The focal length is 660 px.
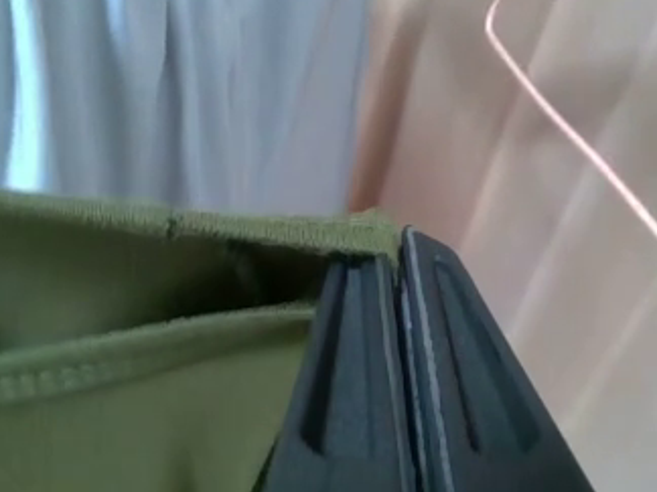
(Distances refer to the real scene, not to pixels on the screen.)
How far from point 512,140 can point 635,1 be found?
151 mm

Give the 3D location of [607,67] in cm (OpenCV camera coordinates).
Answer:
(23.0, -14.7, 54.9)

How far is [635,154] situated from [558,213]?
0.087 m

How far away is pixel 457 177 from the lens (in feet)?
2.144

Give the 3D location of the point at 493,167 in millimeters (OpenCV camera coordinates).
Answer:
(158, -74, 633)

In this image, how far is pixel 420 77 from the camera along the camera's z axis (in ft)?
2.048

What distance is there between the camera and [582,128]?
0.580m

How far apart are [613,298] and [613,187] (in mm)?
116

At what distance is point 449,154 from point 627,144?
0.161 metres

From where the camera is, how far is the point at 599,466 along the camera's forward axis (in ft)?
2.404

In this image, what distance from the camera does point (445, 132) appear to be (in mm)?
638

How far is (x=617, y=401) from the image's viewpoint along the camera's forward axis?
2.244 ft

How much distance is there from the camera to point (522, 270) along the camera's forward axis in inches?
26.28

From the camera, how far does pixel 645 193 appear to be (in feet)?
1.903

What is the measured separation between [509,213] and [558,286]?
90mm

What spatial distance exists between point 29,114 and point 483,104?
0.388 meters

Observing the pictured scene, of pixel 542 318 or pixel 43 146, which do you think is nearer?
pixel 43 146

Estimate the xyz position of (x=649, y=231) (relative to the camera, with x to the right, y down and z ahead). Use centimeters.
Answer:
(29.1, -1.2, 59.2)

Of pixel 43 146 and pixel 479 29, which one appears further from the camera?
pixel 479 29

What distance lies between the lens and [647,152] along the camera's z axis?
56.4cm
